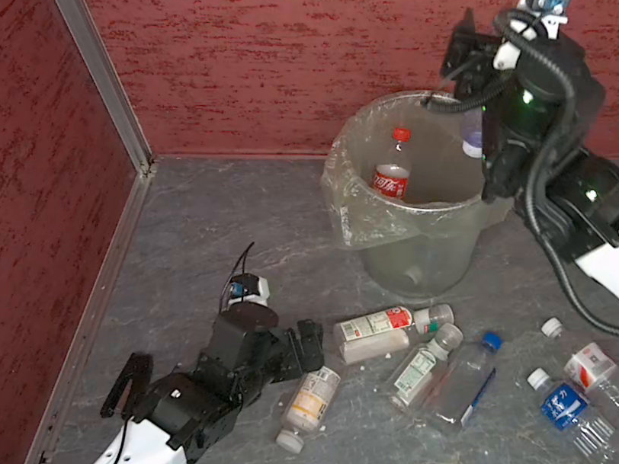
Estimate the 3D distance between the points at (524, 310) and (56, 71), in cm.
93.4
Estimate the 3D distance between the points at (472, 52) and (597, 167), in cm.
15.6
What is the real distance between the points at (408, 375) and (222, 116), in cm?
68.3
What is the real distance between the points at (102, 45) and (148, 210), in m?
0.334
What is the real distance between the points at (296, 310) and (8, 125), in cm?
54.0
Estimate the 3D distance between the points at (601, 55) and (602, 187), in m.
0.701
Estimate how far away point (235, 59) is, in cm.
107.3
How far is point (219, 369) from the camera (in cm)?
59.8
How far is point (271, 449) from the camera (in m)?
0.850
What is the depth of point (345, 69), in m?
1.081
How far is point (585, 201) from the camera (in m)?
0.445
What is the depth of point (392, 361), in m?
0.935
